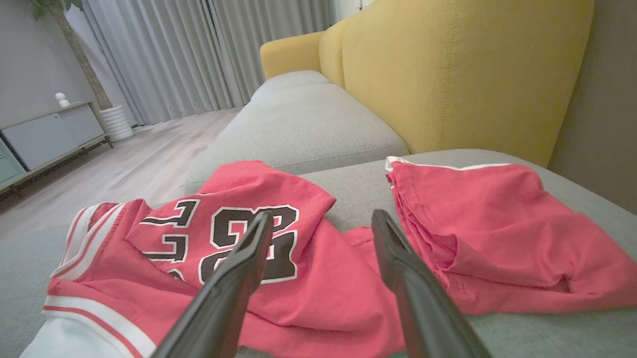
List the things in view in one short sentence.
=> In view are red and white clothes, a grey and yellow sofa, grey curtains, a low cabinet with a small white ornament, a potted plant and the gripper's two dark fingers.
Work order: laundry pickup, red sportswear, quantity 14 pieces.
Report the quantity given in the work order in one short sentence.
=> The work order gives a quantity of 14 pieces.
Please compute the straight-line distance between the spot @ [447, 74] and the red shorts @ [497, 229].
=> approx. 395 millimetres
For my depth test, please say which of the spot @ [447, 74] and the red shorts @ [497, 229] is the farther object.
=> the spot @ [447, 74]
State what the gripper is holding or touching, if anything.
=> The gripper's fingers are open and don't appear to be holding anything.
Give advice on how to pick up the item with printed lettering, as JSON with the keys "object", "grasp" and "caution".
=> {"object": "red jersey", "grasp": "pinch a raised fold of the fabric between the fingertips and lift slowly", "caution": "avoid pinching the seat cushion underneath"}
distance camera the point at [532, 181]
=> approx. 229 millimetres
